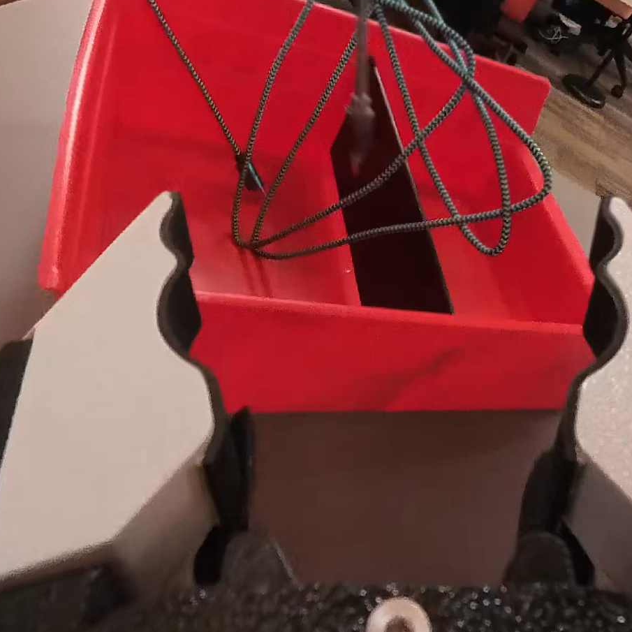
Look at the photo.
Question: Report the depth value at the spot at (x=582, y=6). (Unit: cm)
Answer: 142.2

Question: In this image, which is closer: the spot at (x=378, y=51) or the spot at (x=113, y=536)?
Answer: spot at (x=113, y=536)

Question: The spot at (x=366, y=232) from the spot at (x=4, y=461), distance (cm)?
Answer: 24.3

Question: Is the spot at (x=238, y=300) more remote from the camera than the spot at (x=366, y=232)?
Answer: no

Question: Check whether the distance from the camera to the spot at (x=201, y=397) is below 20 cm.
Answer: yes

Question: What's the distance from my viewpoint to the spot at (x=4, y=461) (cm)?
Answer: 7.7

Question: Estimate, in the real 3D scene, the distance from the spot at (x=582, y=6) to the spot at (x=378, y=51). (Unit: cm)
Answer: 150.9

